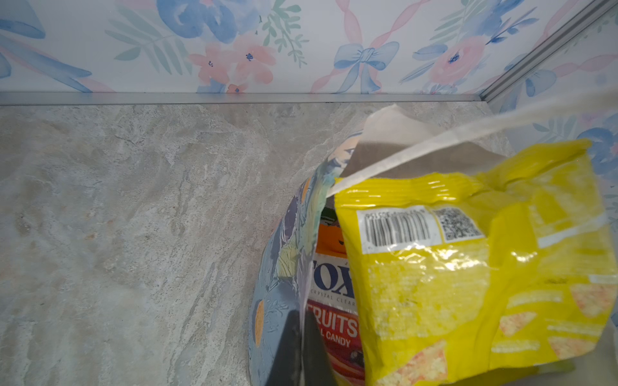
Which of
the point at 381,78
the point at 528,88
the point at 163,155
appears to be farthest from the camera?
the point at 528,88

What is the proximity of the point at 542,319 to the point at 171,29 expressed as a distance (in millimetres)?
465

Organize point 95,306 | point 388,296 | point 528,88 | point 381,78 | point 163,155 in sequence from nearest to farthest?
point 388,296, point 95,306, point 163,155, point 381,78, point 528,88

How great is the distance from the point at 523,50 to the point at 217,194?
82.6cm

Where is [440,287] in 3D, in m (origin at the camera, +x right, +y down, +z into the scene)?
(0.056, 0.034, 0.088)

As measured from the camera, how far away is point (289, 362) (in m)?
0.07

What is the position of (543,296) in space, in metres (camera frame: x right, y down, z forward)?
(0.107, 0.041, 0.097)

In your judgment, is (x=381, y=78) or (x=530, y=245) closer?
(x=530, y=245)

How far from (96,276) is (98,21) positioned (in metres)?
0.31

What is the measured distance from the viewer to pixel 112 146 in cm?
32.5

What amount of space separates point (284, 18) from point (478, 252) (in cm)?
39.8

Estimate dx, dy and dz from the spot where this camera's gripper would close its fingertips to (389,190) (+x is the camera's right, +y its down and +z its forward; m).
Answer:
(0.040, -0.054, 0.006)

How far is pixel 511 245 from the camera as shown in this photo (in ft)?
0.29

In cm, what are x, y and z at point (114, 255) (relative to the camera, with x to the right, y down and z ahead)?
(-24.7, 7.0, 28.0)

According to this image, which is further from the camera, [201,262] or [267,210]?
[267,210]

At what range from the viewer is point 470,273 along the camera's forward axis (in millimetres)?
88

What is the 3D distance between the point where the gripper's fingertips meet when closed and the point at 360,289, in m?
0.03

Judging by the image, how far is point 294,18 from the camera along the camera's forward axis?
34.7 cm

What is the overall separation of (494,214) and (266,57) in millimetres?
416

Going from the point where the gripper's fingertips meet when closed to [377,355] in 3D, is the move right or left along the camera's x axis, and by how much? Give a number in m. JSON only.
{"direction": "right", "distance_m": 0.030}

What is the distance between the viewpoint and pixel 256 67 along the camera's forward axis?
0.40 m

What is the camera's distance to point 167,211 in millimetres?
315

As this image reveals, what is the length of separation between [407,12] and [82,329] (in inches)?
25.63

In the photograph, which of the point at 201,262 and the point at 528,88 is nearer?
the point at 201,262

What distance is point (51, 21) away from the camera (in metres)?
0.27

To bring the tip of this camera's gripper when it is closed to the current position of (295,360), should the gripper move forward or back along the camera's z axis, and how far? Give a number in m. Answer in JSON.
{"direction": "back", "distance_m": 0.027}

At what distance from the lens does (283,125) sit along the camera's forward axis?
1.387 feet
